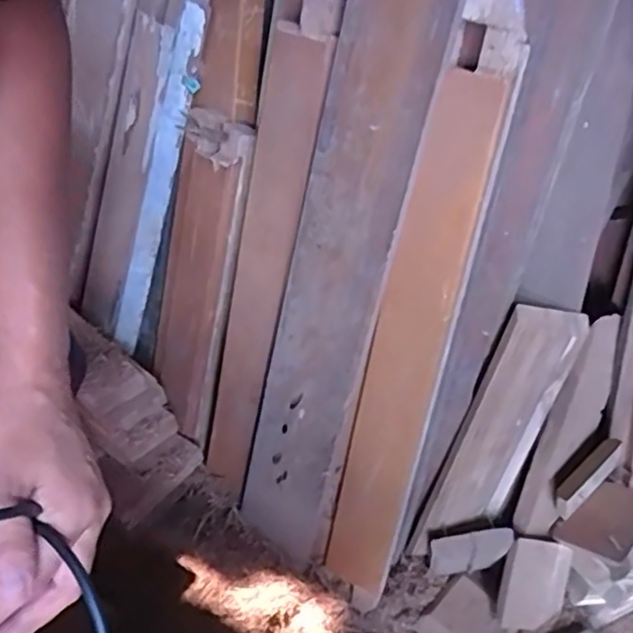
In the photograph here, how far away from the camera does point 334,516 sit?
109.6 cm

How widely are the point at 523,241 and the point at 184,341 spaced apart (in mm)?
624

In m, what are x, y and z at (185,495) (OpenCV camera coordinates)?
(-0.230, 0.320, 1.198)

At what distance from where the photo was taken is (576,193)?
93.9 centimetres

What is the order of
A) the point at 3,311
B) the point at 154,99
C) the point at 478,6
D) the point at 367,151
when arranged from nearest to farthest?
the point at 3,311
the point at 478,6
the point at 367,151
the point at 154,99

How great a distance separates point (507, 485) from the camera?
3.526 ft

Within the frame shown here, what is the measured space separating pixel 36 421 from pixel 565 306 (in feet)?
2.541

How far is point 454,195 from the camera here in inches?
33.32

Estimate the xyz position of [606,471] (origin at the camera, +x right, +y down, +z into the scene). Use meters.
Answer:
(0.457, 0.245, 1.008)

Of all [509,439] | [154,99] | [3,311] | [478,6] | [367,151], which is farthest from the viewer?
[154,99]

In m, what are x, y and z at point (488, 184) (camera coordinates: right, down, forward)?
(0.212, -0.161, 0.817)

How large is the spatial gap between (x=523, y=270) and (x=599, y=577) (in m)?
0.550

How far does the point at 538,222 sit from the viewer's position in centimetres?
91.6

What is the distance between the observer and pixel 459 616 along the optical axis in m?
1.077

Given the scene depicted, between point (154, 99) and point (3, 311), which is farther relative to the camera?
point (154, 99)

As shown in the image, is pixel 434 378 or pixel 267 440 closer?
pixel 434 378

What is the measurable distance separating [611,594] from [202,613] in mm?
692

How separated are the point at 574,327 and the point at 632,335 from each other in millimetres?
108

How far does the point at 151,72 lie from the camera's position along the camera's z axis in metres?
1.179

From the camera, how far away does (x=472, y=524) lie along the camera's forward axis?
3.500 ft

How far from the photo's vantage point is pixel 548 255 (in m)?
0.946

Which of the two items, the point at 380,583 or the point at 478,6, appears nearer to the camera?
the point at 478,6

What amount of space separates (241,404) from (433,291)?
0.388 meters
